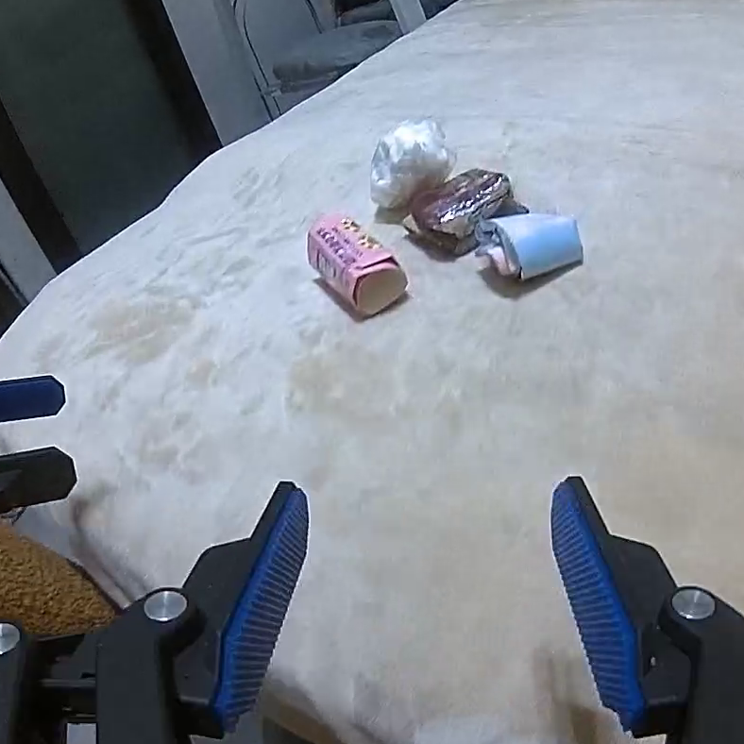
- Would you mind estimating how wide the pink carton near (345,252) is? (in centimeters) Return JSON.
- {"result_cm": 3.4}
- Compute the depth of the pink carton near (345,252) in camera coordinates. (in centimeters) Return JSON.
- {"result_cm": 29.7}
